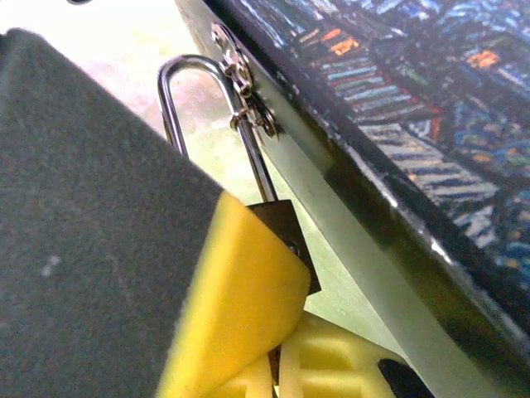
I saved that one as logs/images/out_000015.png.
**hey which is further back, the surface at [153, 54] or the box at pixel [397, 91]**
the surface at [153, 54]

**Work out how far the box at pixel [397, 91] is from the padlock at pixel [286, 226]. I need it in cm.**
4.2 cm

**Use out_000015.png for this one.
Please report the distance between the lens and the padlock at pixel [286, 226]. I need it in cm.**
8.6 cm

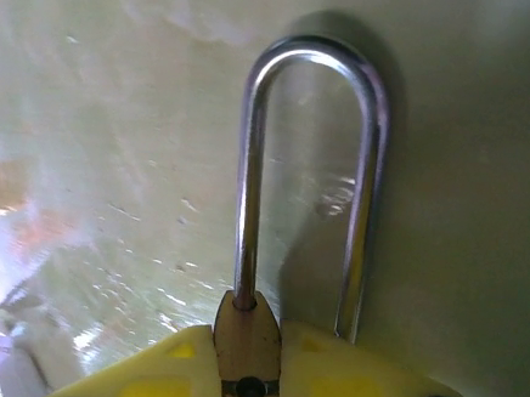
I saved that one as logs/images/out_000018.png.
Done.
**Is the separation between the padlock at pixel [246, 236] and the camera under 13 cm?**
yes

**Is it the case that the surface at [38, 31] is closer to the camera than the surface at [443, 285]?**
no

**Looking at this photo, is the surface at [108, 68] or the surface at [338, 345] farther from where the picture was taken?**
the surface at [108, 68]

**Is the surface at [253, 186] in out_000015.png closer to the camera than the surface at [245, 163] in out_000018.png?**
no

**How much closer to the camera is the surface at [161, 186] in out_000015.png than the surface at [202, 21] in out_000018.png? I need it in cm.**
4.0 cm

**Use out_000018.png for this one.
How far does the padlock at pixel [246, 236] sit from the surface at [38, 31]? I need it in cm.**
9.0 cm

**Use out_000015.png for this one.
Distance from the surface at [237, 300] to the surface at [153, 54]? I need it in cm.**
23.2 cm

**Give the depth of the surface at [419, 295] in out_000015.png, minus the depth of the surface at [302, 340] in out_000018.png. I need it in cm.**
-2.2 cm

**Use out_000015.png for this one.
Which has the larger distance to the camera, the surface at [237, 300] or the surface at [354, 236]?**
the surface at [354, 236]

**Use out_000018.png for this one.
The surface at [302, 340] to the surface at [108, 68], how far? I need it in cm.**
7.6 cm

